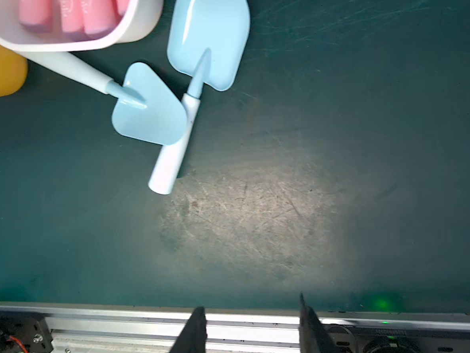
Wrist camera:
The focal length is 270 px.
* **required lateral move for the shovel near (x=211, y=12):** left
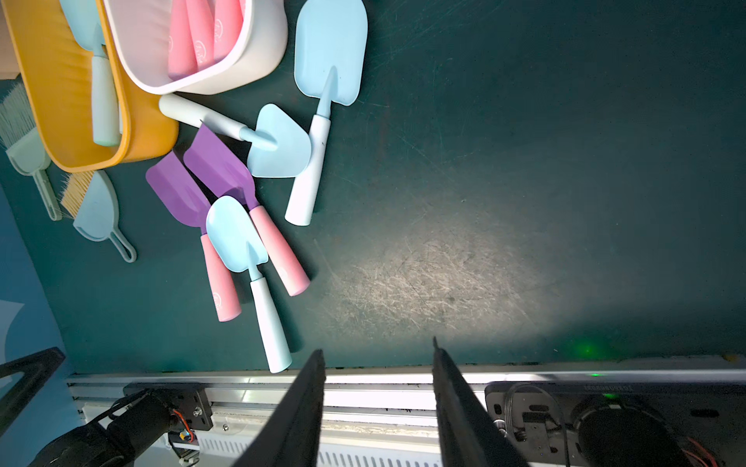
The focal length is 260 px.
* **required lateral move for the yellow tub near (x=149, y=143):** left
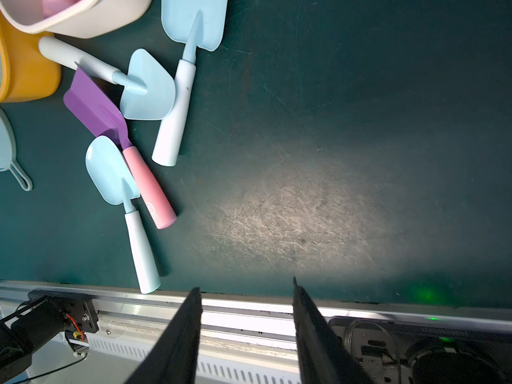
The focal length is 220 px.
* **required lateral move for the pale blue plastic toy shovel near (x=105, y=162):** left
